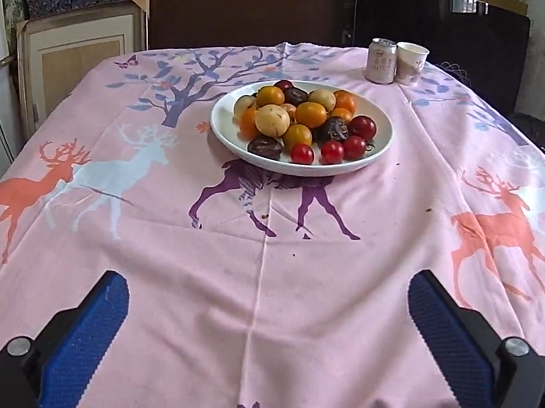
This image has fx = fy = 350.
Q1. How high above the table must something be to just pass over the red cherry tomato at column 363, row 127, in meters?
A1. Measured up from the table, the highest point of the red cherry tomato at column 363, row 127 is at 0.036 m.

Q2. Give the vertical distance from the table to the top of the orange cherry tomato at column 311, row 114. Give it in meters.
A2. The top of the orange cherry tomato at column 311, row 114 is 0.055 m above the table.

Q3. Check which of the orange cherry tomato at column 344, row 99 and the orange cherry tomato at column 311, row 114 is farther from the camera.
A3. Between the orange cherry tomato at column 344, row 99 and the orange cherry tomato at column 311, row 114, the one lying at greater depth is the orange cherry tomato at column 344, row 99.

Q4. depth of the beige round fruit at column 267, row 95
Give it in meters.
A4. The image puts the beige round fruit at column 267, row 95 at a depth of 0.470 m.

